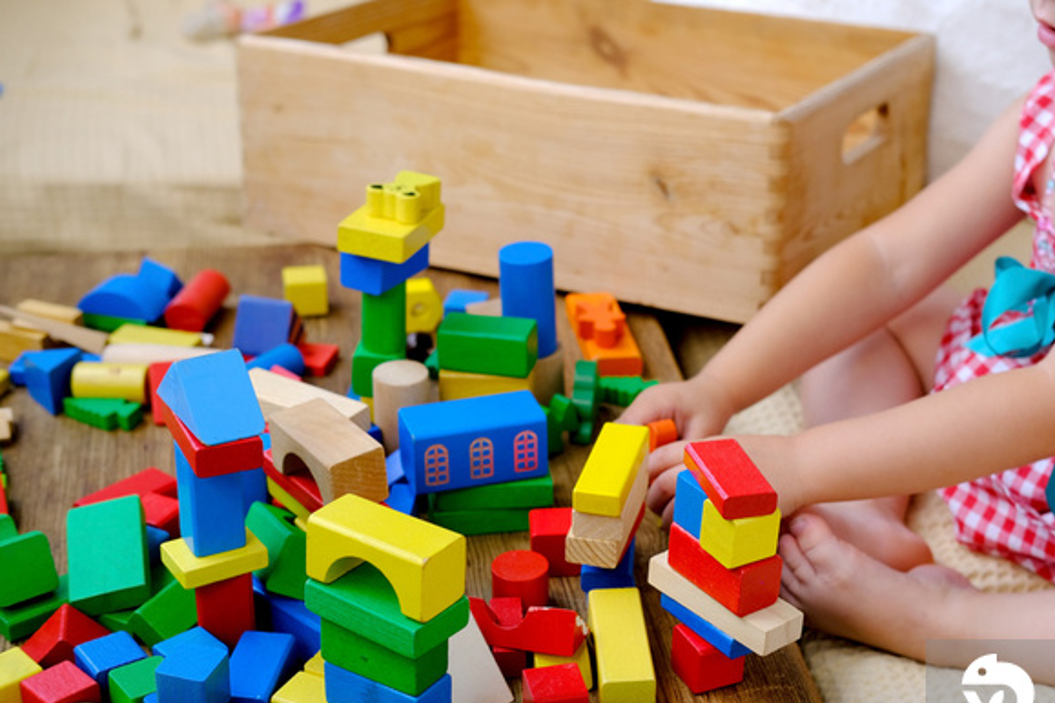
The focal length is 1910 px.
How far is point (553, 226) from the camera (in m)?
1.319
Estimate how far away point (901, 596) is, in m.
0.992
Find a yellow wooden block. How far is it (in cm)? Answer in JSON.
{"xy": [389, 552], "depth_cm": 79.6}
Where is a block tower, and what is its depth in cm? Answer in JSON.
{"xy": [722, 567], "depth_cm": 87.2}
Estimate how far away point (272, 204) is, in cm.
141.9
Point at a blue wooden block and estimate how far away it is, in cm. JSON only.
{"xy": [472, 441], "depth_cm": 100.8}
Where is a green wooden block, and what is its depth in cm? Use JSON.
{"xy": [381, 612], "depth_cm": 80.8}
